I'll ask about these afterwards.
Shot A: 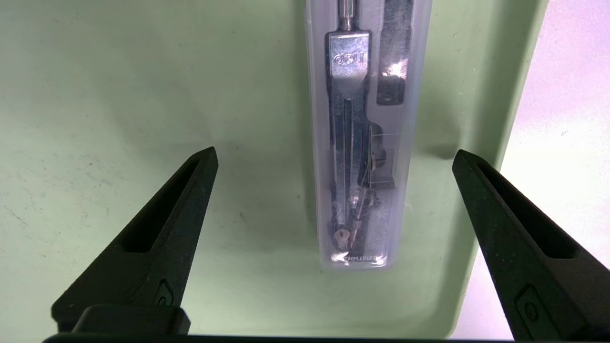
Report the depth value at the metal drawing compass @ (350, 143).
0.116 m
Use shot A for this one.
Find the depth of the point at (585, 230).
0.152 m
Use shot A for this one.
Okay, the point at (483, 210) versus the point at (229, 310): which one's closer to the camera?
The point at (483, 210)
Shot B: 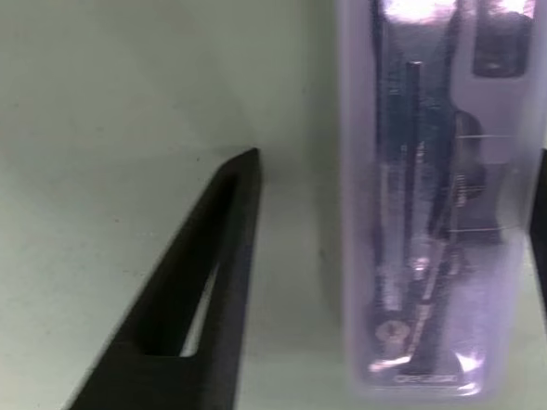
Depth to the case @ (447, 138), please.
0.110 m
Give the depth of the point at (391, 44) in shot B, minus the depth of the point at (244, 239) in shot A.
-0.058 m
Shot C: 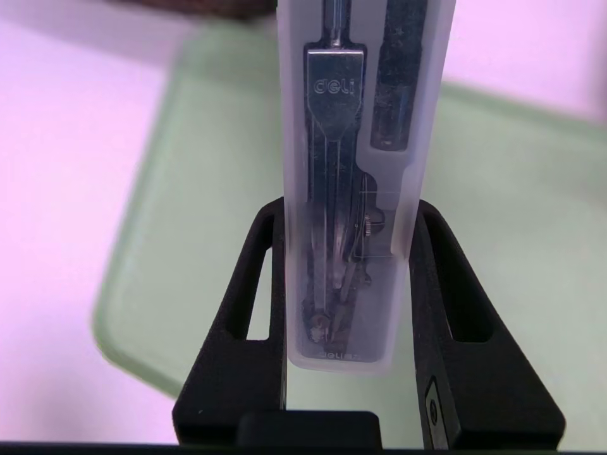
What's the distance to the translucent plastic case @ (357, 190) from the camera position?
0.100 m
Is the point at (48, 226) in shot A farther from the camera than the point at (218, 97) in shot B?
Yep
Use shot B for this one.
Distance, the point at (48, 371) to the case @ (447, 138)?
0.123 m
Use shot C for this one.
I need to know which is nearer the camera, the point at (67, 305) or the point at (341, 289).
The point at (341, 289)
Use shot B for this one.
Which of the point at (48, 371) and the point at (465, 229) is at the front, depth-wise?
The point at (465, 229)
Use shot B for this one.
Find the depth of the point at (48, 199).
0.136 m
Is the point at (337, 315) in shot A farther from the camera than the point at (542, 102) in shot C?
Nope
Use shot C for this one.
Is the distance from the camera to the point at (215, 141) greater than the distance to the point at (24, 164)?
Nope
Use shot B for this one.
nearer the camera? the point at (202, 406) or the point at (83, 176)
The point at (202, 406)
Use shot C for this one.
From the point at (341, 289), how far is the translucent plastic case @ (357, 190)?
0.030 m
